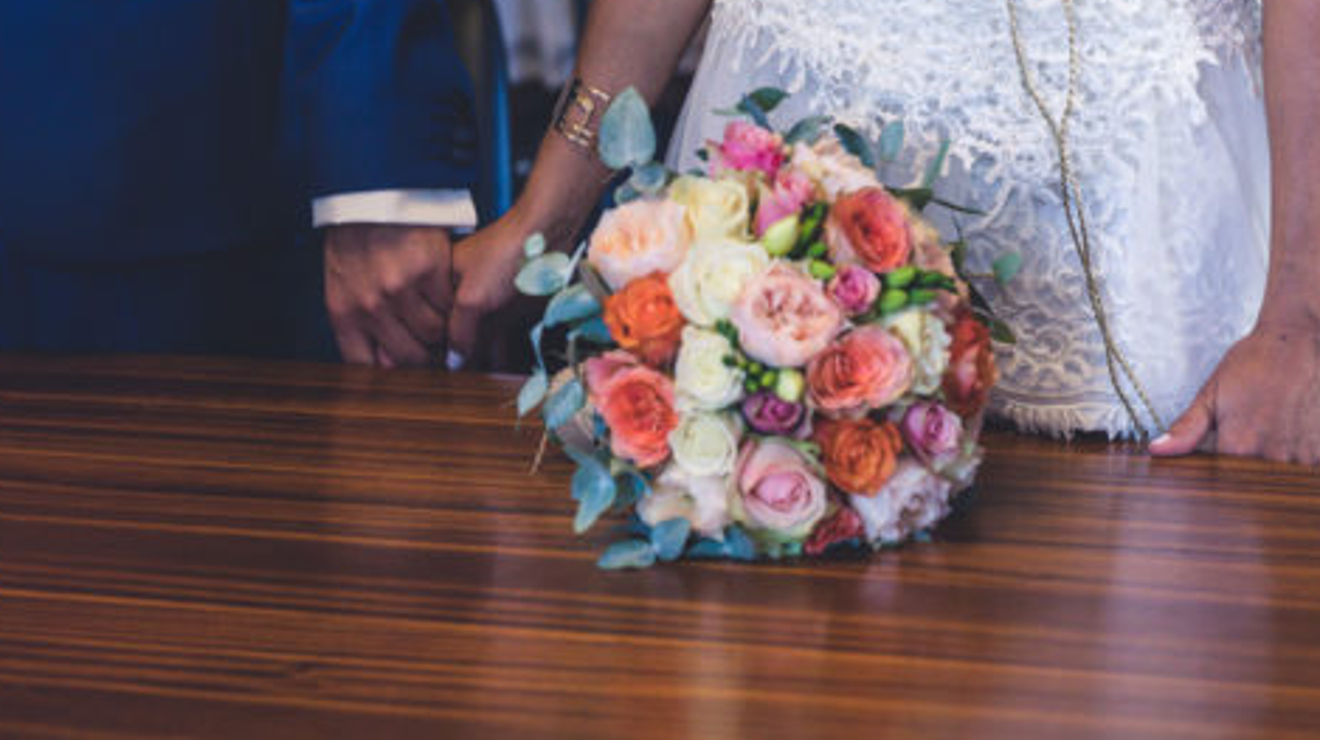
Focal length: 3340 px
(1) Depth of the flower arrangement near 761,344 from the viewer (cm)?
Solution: 185.1 centimetres
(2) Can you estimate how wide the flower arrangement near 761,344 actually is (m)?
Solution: 0.270 metres
